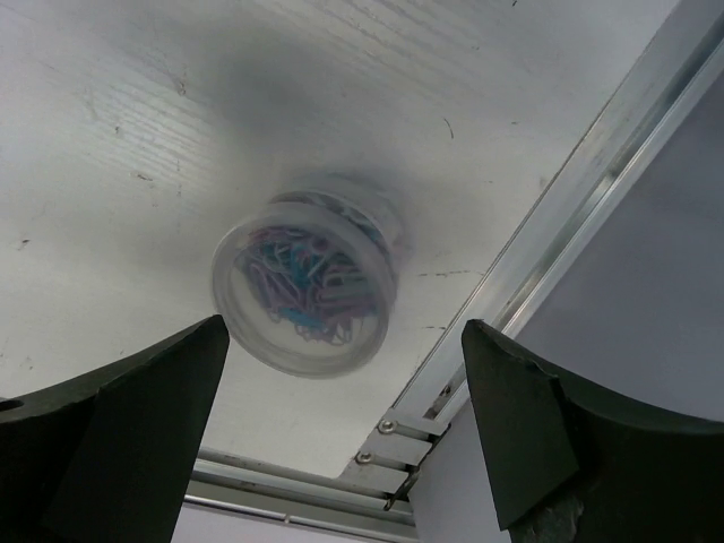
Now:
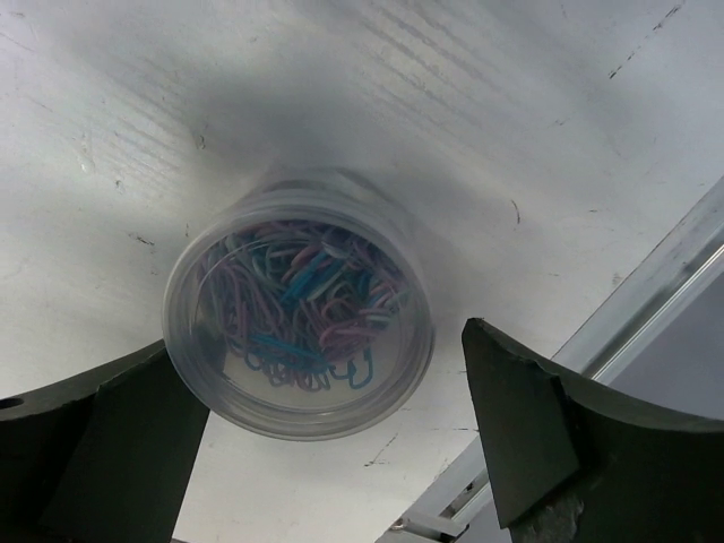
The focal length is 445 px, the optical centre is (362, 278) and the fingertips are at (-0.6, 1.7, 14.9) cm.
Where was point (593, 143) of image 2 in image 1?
[506, 63]
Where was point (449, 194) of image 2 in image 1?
[390, 116]
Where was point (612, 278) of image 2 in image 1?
[539, 181]
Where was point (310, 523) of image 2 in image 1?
[309, 424]
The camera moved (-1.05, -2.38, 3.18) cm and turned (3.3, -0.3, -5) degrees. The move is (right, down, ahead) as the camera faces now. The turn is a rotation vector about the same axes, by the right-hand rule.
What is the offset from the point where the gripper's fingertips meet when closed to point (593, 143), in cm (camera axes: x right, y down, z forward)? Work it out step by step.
Match in image 1: (506, 63)
Lens distortion: small
Corrected for the turn = (506, 63) rotated by (-3.3, 0.3, 5) degrees = (522, 106)
Shift in x = 522 − 593 = -71 px
Pixels from centre = 522 − 362 = 160 px
Depth = (focal length × move right − pixels from centre × move ahead) / shift = (445 × (-1.05) − 160 × 3.18) / (-71) = (-467.25 − 508.8) / (-71) = -976.05 / (-71) = 13.7 cm
Right of the camera = (x − centre x) × depth / focal length = (593 − 362) × 13.7 / 445 = 7.1 cm
Down from the camera = (y − centre y) × depth / focal length = (143 − 278) × 13.7 / 445 = -4.2 cm
Offset = (right, down, depth) − fingertips = (7.1, -4.2, 13.7) − (-0.6, 1.7, 14.9) = (7.7, -5.9, -1.2) cm
Between the fingers? no
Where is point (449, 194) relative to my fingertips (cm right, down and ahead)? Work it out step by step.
Match in image 1: (390, 116)
Lens distortion: small
Corrected for the turn = (390, 116) rotated by (-3.3, 0.3, 5) degrees = (404, 147)
Shift in y = 147 − 194 = -47 px
Pixels from centre = 147 − 278 = -131 px
Depth = (focal length × move down − pixels from centre × move ahead) / shift = (445 × (-2.38) − (-131) × 3.18) / (-47) = (-1059.1 − (-416.58)) / (-47) = -642.52 / (-47) = 13.7 cm
Right of the camera = (x − centre x) × depth / focal length = (449 − 362) × 13.7 / 445 = 2.7 cm
Down from the camera = (y − centre y) × depth / focal length = (194 − 278) × 13.7 / 445 = -2.6 cm
Offset = (right, down, depth) − fingertips = (2.7, -2.6, 13.7) − (-0.6, 1.7, 14.9) = (3.3, -4.3, -1.2) cm
Between the fingers? no
